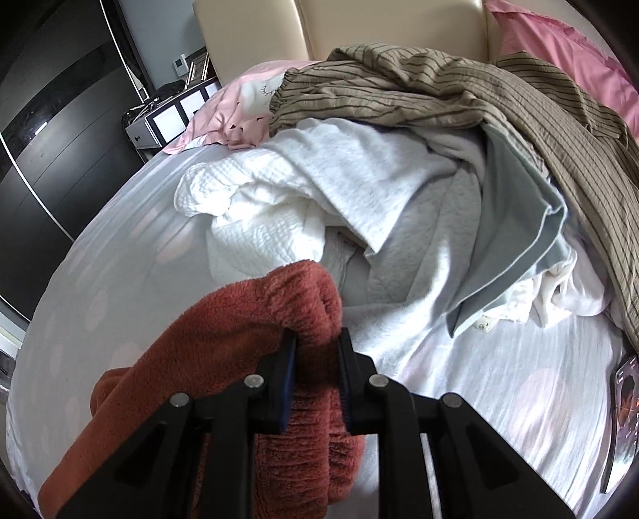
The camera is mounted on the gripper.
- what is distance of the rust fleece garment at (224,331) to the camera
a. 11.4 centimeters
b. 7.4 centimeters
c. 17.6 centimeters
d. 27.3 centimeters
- a. 11.4 centimeters
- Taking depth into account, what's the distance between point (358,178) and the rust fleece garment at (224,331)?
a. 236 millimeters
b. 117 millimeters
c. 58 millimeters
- b. 117 millimeters
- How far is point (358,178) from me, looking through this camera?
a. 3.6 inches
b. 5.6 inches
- b. 5.6 inches
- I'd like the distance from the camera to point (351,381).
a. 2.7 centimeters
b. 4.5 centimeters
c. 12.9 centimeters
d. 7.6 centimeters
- d. 7.6 centimeters
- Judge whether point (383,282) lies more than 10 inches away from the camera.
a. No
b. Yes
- a. No
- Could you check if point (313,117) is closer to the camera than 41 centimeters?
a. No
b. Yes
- b. Yes
